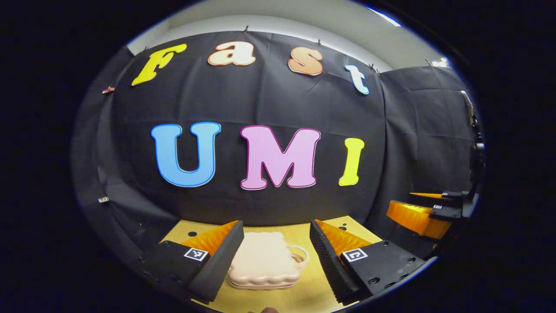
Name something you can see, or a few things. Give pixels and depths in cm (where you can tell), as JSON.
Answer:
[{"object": "small pale pink suitcase", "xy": [265, 260]}, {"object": "wooden table", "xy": [299, 235], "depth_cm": 65.3}, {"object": "tabletop", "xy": [351, 222], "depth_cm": 73.9}]

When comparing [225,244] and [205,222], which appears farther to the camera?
[205,222]

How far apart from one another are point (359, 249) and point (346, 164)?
26.73 inches

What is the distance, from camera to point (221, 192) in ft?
1.874

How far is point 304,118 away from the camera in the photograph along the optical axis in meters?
0.582

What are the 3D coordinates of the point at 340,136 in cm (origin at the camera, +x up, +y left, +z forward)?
(13.0, -31.7, 63.6)

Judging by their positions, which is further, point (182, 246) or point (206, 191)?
point (206, 191)

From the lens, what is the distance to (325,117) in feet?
1.990

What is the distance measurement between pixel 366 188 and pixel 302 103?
0.696 m

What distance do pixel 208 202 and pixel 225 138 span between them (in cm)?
35.8

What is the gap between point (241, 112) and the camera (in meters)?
0.521

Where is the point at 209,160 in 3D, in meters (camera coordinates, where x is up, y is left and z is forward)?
(-0.003, 0.283, 0.527)

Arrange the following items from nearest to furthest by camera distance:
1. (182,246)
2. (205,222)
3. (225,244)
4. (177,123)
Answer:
1. (182,246)
2. (225,244)
3. (177,123)
4. (205,222)

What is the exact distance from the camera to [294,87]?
549 mm

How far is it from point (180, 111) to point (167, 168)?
29.3 cm

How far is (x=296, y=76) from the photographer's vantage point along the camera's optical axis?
21.39 inches

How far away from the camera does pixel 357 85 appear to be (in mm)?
627

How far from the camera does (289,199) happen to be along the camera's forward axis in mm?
638
